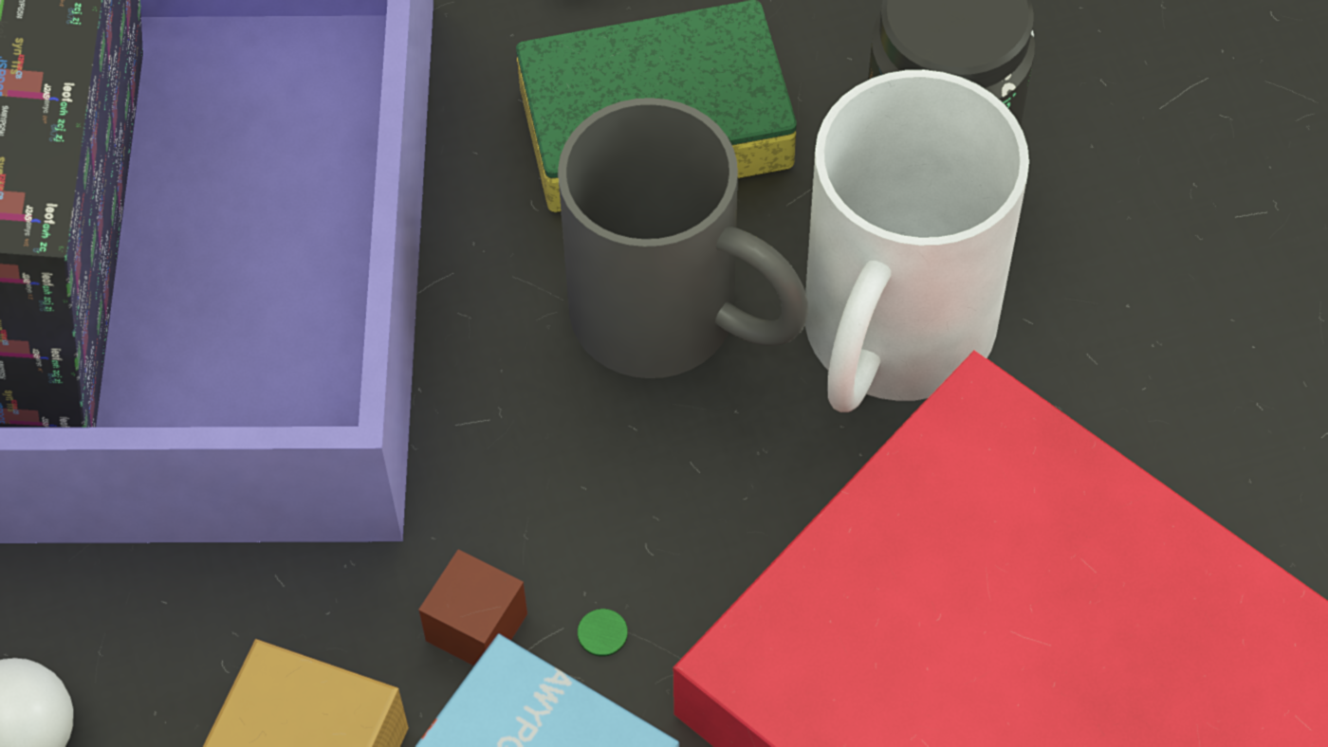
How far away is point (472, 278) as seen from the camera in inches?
41.26

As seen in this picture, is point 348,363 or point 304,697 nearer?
point 304,697

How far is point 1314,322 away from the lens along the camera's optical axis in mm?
1033

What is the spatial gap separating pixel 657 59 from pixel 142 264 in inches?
8.92

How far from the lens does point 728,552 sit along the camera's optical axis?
0.985m

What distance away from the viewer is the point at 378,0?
1.103 metres

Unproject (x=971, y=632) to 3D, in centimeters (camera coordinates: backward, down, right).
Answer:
(-91.8, 9.2, 11.0)

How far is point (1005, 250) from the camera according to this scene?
954mm

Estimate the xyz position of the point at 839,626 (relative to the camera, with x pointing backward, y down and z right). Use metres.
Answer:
(-0.920, 0.090, 0.063)

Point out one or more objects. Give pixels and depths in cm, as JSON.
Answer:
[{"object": "block", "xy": [471, 608], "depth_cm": 94.3}, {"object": "mug", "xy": [667, 280], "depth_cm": 96.2}]

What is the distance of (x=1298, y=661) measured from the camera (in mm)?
911

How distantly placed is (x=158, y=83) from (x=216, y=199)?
0.218 feet

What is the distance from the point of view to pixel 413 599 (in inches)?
38.43

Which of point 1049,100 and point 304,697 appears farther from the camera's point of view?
point 1049,100

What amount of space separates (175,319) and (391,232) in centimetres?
11.9

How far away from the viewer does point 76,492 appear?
95.3cm

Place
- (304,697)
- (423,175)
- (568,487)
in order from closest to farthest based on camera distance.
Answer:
(304,697) → (568,487) → (423,175)

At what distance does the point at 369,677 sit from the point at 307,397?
122 millimetres
